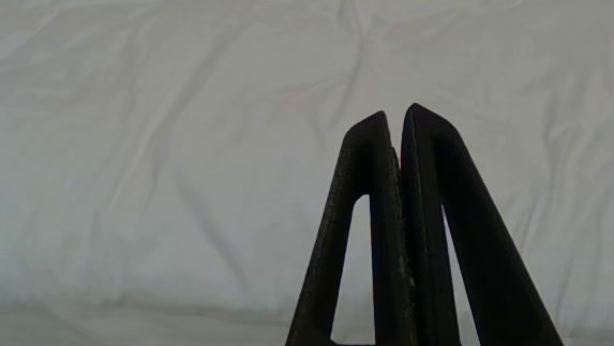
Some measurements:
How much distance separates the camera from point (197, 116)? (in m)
0.520 m.
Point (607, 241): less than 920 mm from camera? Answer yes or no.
Yes.
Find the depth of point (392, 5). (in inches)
Roughly 24.7 in from the viewpoint.
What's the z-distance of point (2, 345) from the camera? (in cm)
Approximately 49.2 cm.
